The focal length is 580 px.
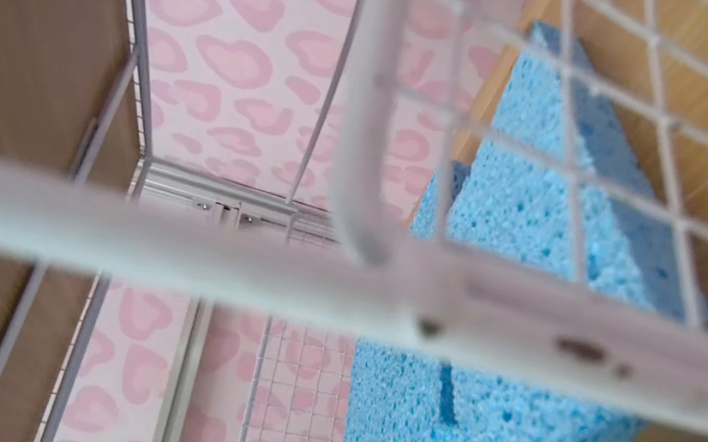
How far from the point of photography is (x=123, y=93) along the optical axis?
303 millimetres

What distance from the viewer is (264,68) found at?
61.9 cm

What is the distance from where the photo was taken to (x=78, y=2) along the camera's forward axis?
232 millimetres

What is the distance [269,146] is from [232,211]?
0.121 metres

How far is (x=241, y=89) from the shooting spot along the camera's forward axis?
0.656 m

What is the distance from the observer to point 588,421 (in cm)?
10.3

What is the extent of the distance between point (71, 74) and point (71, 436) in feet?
1.929

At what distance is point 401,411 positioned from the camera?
218 millimetres

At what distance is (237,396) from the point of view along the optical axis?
29.81 inches

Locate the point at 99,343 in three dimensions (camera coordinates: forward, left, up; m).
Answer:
(0.744, 0.308, -0.147)

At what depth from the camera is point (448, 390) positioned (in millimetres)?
192

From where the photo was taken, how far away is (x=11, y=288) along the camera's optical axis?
234 millimetres

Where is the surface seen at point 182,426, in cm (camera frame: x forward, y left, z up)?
(70.0, 20.4, -23.4)

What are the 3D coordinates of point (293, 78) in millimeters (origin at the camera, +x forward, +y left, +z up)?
(621, 56, 129)
